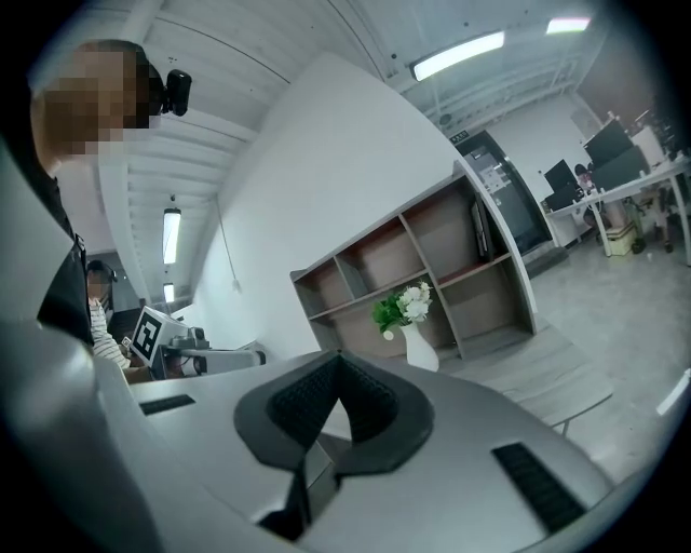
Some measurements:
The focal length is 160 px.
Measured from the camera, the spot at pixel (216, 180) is 58.8 in away.
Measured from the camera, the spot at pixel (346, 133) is 28.2 in away.
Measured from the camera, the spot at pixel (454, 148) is 19.1 in away.
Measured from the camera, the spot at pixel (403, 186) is 24.4 in away.
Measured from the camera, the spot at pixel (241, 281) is 56.7 in away.
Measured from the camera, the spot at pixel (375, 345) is 30.8 in away.
